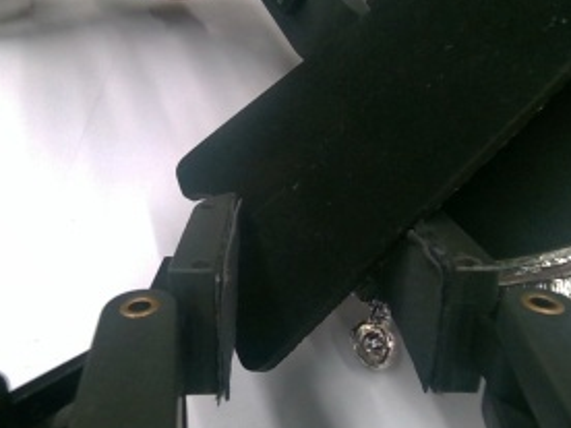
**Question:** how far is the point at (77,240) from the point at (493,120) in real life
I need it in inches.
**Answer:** 5 inches

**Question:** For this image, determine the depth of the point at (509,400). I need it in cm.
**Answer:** 6 centimetres

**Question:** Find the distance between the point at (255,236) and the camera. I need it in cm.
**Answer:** 9 centimetres

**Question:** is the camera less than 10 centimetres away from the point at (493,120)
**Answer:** Yep

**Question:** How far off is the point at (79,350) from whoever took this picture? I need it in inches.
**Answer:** 5 inches

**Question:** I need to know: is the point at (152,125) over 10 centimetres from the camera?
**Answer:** Yep

